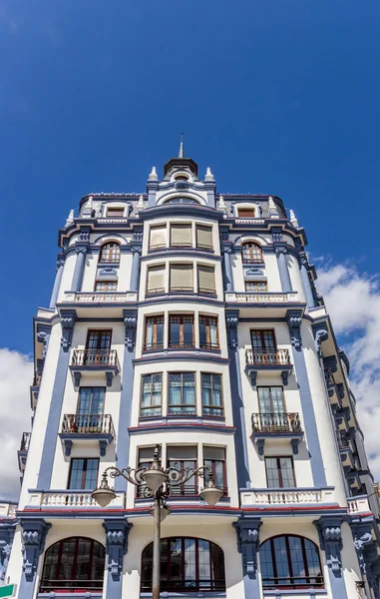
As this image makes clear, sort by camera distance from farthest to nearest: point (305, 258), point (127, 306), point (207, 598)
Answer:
point (305, 258)
point (127, 306)
point (207, 598)

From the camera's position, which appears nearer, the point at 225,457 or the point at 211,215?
the point at 225,457

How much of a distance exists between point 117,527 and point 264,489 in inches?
295

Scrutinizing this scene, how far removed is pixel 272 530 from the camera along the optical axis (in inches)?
966

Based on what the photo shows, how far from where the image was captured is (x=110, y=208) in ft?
131

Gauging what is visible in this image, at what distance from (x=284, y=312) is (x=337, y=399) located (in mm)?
9485

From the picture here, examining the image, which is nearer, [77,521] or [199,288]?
[77,521]

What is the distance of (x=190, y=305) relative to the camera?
30.6 m

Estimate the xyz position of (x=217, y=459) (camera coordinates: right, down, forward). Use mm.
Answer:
(1458, 8357, 25703)

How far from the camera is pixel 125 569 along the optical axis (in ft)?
76.3

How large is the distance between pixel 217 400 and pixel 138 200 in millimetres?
19582

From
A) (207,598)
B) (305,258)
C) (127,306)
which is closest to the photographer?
(207,598)

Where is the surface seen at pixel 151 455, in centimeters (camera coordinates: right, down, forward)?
(-205, 821, 2591)

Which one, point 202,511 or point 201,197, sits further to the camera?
point 201,197

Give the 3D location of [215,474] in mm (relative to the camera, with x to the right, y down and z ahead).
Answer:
(1332, 8994, 25297)

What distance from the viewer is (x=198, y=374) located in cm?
2777

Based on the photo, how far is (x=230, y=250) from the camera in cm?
3606

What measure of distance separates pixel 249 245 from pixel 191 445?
1698 cm

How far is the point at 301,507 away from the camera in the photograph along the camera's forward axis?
79.3 feet

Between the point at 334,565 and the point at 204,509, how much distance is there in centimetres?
672

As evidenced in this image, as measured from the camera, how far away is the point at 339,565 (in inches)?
922

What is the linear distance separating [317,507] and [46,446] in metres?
14.4

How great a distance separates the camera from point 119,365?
2983cm
